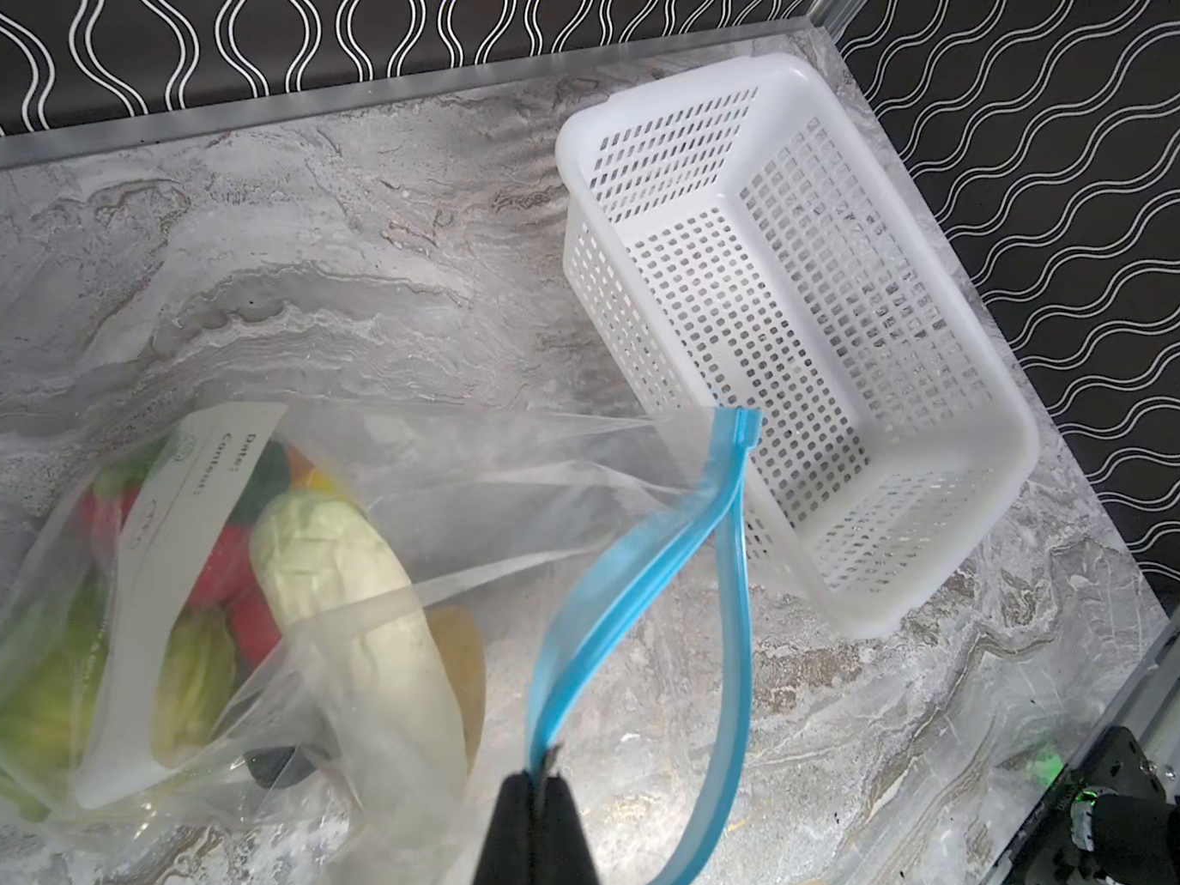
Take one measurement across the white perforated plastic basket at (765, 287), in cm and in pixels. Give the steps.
True span ~ 35.6 cm
Edges: (635, 87), (947, 575)
Apparent span = sqrt((947 - 635)**2 + (575 - 87)**2) = 579 px
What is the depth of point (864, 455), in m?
0.506
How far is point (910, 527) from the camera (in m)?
0.411
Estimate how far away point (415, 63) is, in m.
0.474
